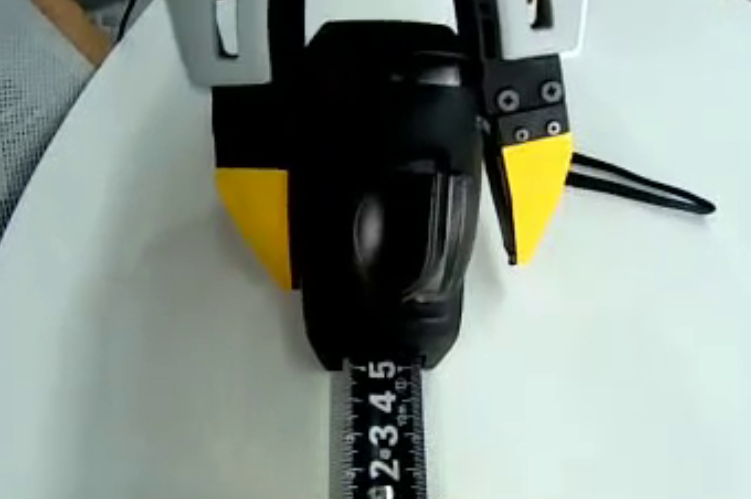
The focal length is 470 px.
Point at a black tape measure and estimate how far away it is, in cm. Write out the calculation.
Pixel: (381, 471)
Endpoints: (343, 454), (425, 454)
Apparent size = 425 - 343 = 82 px
Actual size ≈ 2.2 cm
Depth = focal length * actual size / apparent size = 470 * 2.2 / 82 = 12.6 cm
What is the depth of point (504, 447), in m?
0.135
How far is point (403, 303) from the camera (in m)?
0.112
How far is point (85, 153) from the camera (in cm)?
19.9
